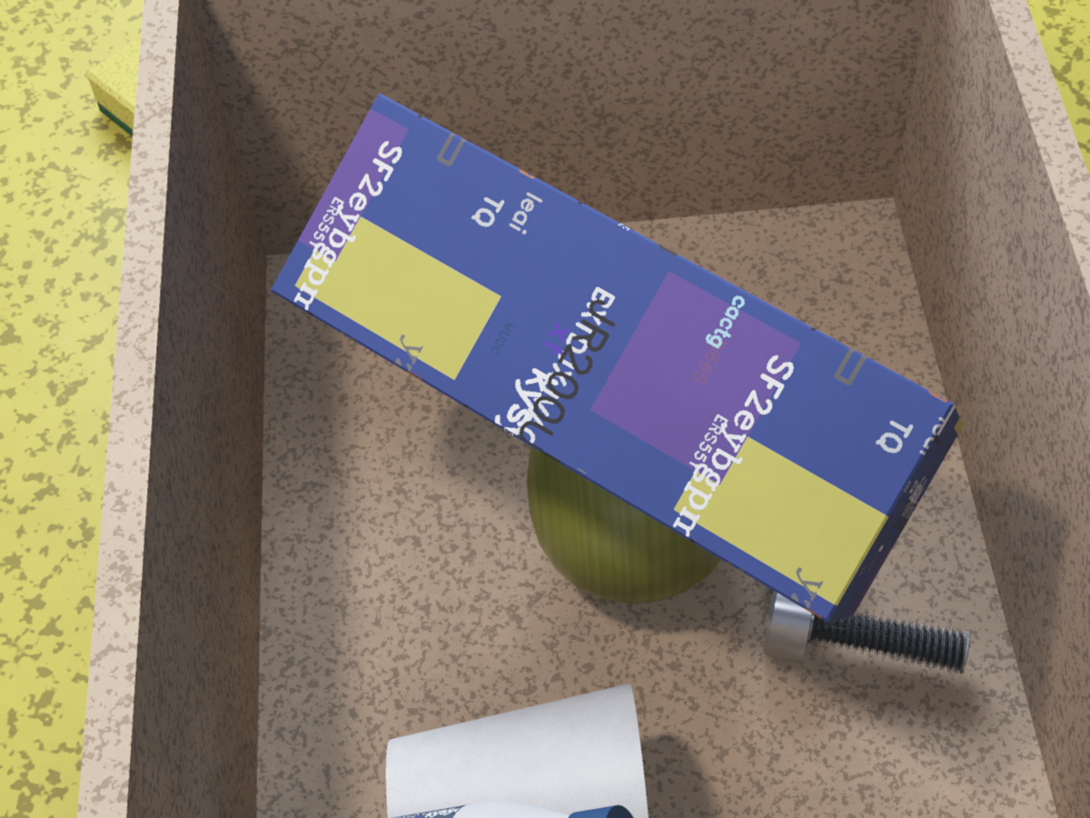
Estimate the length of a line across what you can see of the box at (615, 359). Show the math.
Actual size ≈ 7.0 cm
Opposite edges: (559, 462), (674, 253)
Size in pixels = √((674 - 559)² + (462 - 253)²) = 239 px
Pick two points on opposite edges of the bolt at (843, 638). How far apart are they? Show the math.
Actual size ≈ 7.1 cm
Opposite edges: (767, 623), (966, 663)
Size in pixels = √((966 - 767)² + (663 - 623)²) = 203 px
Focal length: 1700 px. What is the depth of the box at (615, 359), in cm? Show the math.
Distance = focal length × actual size / size in pixels = 1700 × 7.0 / 239 = 49.8 cm
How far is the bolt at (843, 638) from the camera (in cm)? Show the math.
Distance = focal length × actual size / size in pixels = 1700 × 7.1 / 203 = 59.5 cm
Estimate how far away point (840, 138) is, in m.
0.713
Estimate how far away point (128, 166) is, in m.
0.783
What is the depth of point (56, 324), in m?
0.732
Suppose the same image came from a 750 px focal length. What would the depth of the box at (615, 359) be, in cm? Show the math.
Distance = focal length × actual size / size in pixels = 750 × 7.0 / 239 = 22.0 cm
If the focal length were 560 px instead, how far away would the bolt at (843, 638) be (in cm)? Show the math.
Distance = focal length × actual size / size in pixels = 560 × 7.1 / 203 = 19.6 cm
